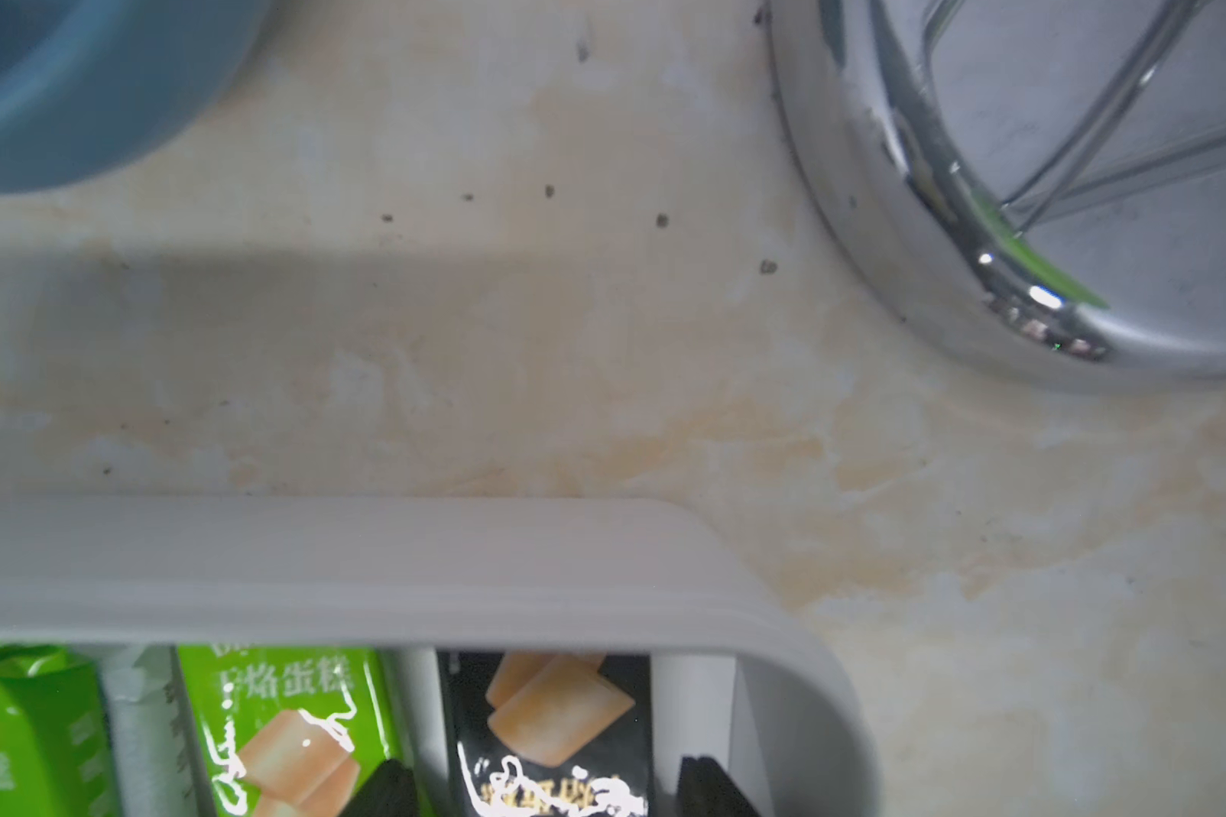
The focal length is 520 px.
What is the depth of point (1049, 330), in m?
0.087
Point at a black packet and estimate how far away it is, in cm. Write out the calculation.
Location: (552, 802)
Edges: (450, 778), (652, 774)
Apparent span = sqrt((652 - 450)^2 + (778 - 774)^2) = 202 px
Physical span ≈ 4.3 cm
Distance = focal length * physical span / apparent span = 520 * 4.3 / 202 = 11.1 cm
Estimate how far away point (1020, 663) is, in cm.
11.7
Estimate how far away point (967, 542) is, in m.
0.112
